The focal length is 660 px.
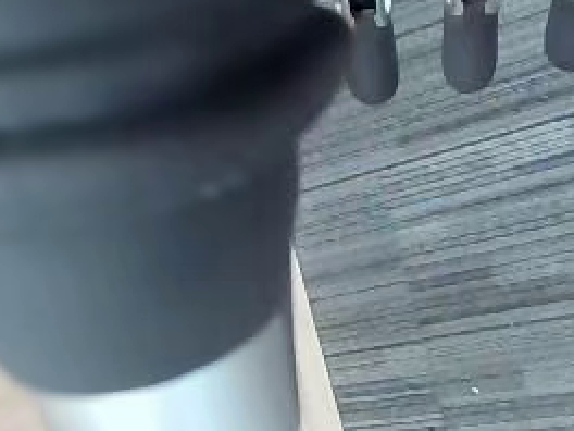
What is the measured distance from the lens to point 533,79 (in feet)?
1.860

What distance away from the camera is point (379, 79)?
15.8cm

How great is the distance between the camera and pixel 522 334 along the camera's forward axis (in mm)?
605

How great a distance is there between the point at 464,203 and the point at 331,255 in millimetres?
155

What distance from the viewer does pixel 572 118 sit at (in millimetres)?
555

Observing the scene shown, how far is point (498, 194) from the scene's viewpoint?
1.959 ft

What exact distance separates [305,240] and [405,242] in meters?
0.113

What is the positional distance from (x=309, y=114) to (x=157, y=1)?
0.016m

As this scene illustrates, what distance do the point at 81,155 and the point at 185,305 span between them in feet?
0.044

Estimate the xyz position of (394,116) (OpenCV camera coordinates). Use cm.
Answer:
(10.5, -9.6, 63.7)

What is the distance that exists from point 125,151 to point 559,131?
1.906 feet

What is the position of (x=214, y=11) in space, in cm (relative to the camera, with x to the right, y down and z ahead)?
(-0.5, -1.3, 4.4)

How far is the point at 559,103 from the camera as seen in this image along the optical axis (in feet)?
1.833

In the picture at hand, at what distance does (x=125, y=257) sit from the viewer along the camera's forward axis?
4.7cm

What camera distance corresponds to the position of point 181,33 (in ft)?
0.140

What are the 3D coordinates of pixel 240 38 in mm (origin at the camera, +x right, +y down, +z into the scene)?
(-3, -12, 46)

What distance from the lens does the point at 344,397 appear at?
28.01 inches
